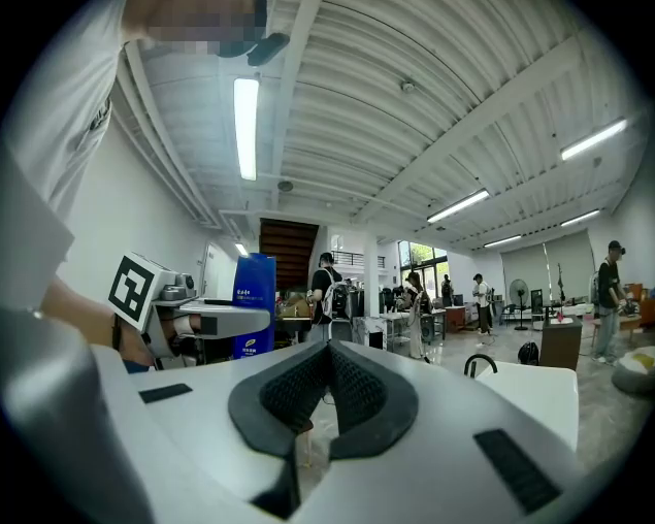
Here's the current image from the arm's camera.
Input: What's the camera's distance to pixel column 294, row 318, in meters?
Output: Approximately 2.39 m.
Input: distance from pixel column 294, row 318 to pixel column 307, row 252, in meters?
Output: Roughly 1.75 m.
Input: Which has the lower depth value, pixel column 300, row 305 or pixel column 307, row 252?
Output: The nearer one is pixel column 300, row 305.
